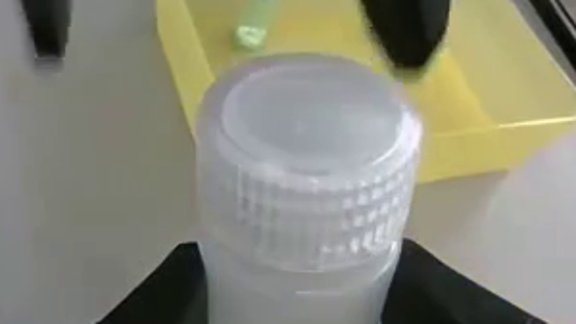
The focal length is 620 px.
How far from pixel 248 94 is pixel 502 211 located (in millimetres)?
372

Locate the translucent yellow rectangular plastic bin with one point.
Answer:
(479, 115)

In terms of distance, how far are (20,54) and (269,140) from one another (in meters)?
0.35

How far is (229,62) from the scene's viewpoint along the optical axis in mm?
433

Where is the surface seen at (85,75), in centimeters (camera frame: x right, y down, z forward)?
(-12.8, -5.4, 38.7)

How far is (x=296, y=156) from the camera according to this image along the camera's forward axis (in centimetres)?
7.9

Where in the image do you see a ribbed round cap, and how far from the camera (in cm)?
[304, 242], 8.2 cm

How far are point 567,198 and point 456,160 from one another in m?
0.11

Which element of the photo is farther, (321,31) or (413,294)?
(321,31)

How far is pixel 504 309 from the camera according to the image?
0.08 metres

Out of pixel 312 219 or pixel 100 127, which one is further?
pixel 100 127

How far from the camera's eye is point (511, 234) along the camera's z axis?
0.42m

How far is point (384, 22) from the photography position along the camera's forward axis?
98 mm

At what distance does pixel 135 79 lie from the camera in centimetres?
39.9

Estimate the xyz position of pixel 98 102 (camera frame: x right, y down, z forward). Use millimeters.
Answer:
(-117, -37, 378)

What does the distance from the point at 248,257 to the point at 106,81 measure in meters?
0.33

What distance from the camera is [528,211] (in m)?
0.44

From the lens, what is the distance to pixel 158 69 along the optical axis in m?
0.41

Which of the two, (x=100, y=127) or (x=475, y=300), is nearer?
(x=475, y=300)
